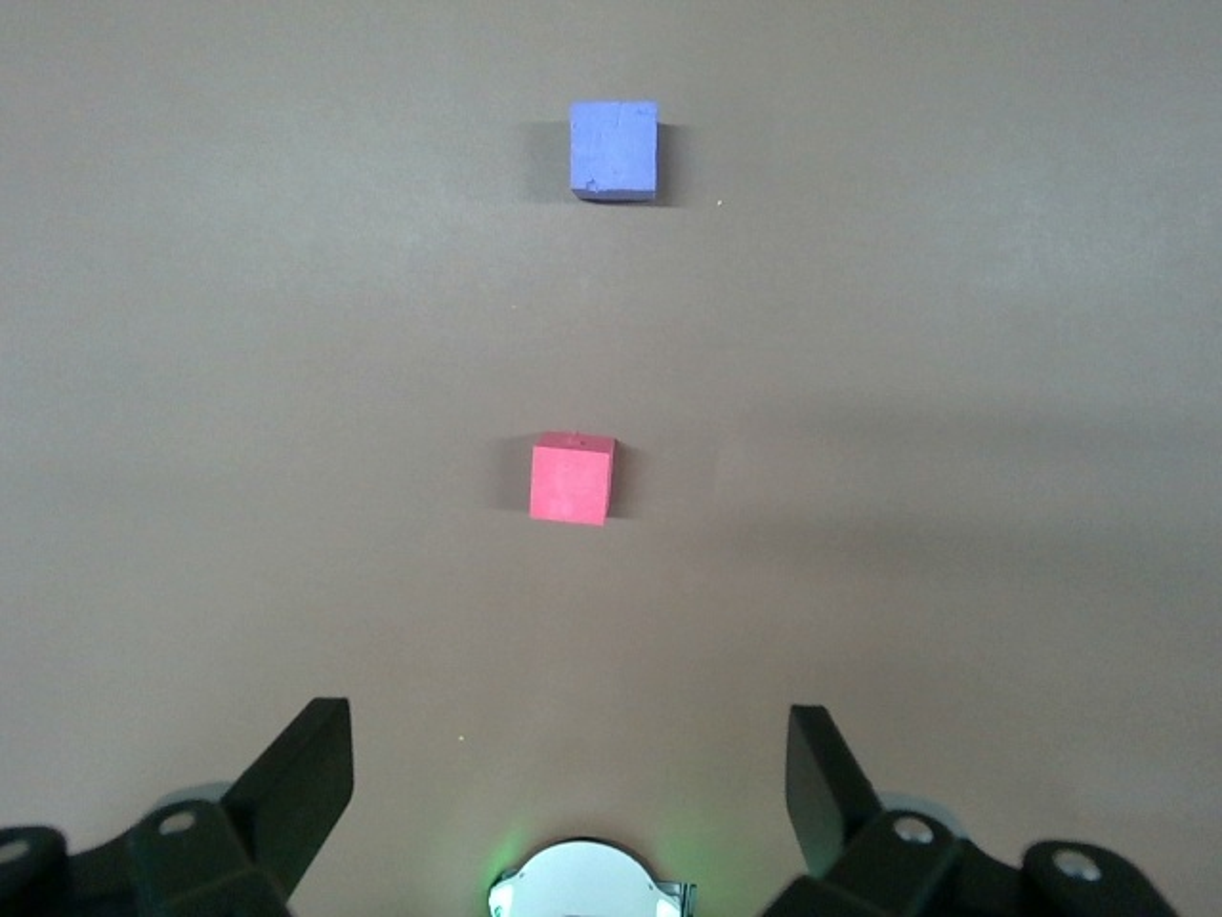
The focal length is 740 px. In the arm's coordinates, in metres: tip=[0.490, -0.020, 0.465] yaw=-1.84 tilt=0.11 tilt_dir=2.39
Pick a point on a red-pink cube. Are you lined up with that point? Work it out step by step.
Red-pink cube: pixel (569, 469)
Spot straight below the gripper: (633, 436)
Gap right in the image ~ -0.048 m
Gap up in the image ~ -0.016 m
Image right, in the arm's axes = (cos(yaw), sin(yaw)) = (cos(-1.84), sin(-1.84)) = (-0.266, -0.964)
Image up, in the arm's axes = (-sin(yaw), cos(yaw)) = (0.964, -0.266)
Move = gap right * image right + gap up * image up = -0.048 * (-0.266, -0.964) + (-0.016) * (0.964, -0.266) = (-0.003, 0.051) m
Target = tip + move = (0.490, -0.020) + (-0.003, 0.051) = (0.487, 0.031) m
Length of the move = sqrt((-0.003)**2 + 0.051**2) = 0.051 m
Lined up (within 0.02 m)? 0.051 >= 0.02, so no
